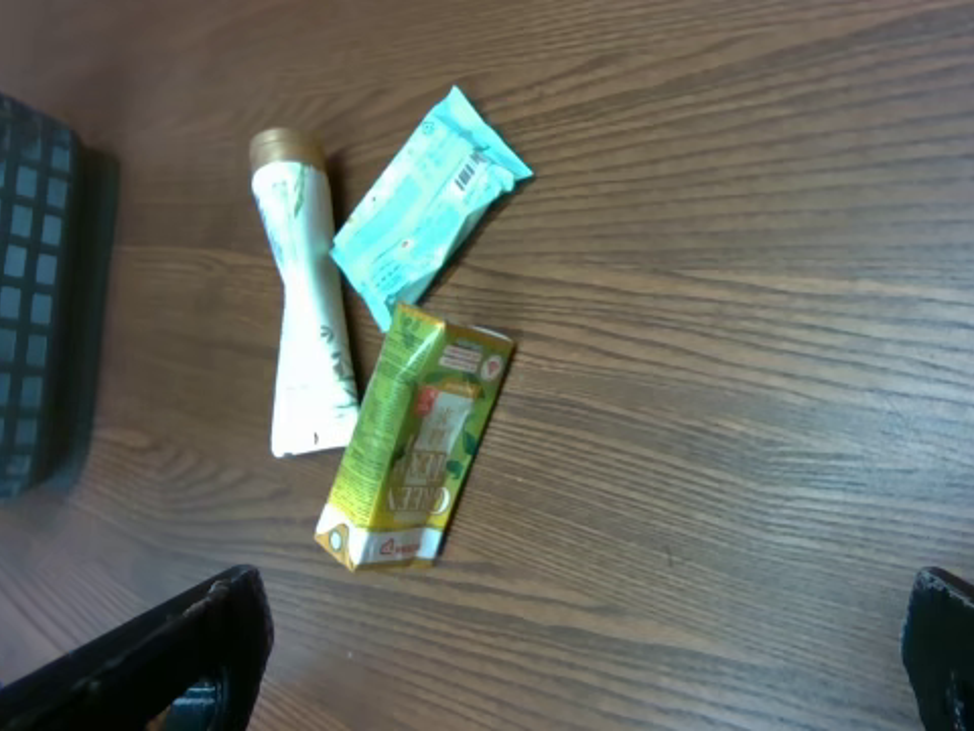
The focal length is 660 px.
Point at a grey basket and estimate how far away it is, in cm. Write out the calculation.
Location: (27, 185)
Edges: (28, 108), (28, 486)
Size in pixels = 486 - 108 = 378 px
Real size: about 33.4 cm
Depth = focal length * real size / size in pixels = 660 * 33.4 / 378 = 58.3 cm
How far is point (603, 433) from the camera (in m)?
0.328
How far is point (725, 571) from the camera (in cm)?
28.7
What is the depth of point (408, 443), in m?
0.330
